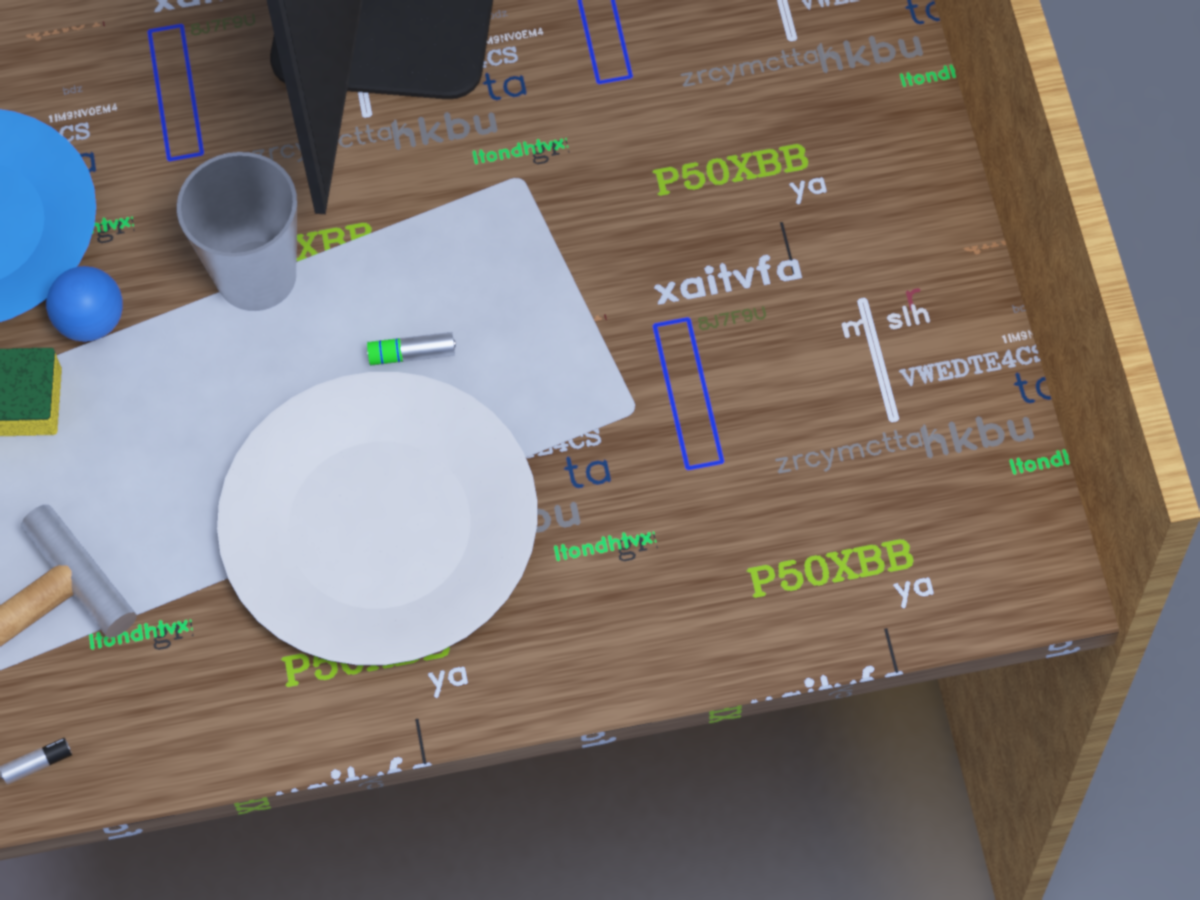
Q1. How far is the battery at pixel (411,348) from me, looking through this camera in m? A rough figure will do.
A1. 2.2

Q2. Estimate how far from the lens the hammer at pixel (63,581) is. Report lengths in m. A rough figure will do.
A2. 2.1

Q3. the depth at the point at (520,487) in m? A rough figure will do.
A3. 2.1

Q4. camera to the ball at pixel (84,303) distance pls
Report lengths in m. A rough figure will do.
A4. 2.1

Q5. Please tell me the depth of the cup at pixel (243,221) as seen from the camera. Report lengths in m. A rough figure will do.
A5. 2.2

Q6. From this vantage point, how far off is the point at (451,548) in m? A rough figure will do.
A6. 2.1

